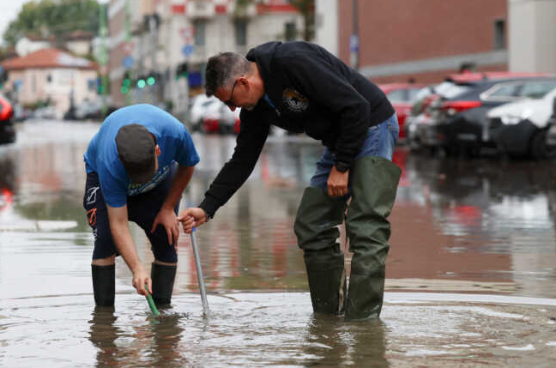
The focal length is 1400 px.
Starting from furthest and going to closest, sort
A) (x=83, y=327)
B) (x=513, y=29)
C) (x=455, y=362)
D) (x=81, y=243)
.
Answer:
(x=513, y=29), (x=81, y=243), (x=83, y=327), (x=455, y=362)

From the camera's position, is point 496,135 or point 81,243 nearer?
point 81,243

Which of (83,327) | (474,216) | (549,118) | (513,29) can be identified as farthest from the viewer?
(513,29)

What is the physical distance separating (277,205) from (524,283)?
743cm

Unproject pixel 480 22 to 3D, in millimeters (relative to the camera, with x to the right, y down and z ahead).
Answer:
(6543, -5223, 45517)

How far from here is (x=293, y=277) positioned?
9.00 metres

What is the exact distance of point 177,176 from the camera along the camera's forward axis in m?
7.32

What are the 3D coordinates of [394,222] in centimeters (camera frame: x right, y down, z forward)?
(109, 36, 1320)

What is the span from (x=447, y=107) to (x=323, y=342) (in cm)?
2007

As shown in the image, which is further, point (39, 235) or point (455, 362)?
point (39, 235)

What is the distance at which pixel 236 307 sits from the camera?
7.59 meters

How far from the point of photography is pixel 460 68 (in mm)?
41940

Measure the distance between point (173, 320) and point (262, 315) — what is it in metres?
0.46

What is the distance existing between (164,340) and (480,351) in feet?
4.77

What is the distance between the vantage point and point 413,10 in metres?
52.3

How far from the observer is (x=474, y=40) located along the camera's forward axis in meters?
46.1

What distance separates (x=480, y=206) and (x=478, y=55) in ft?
102

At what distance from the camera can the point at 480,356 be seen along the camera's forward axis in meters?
5.91

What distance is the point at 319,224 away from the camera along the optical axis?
7.16 meters

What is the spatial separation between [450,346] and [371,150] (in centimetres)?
118

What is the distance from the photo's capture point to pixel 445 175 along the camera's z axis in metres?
21.5

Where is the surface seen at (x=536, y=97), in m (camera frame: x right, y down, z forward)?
(4.57, -1.53, 24.85)

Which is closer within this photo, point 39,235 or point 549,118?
point 39,235
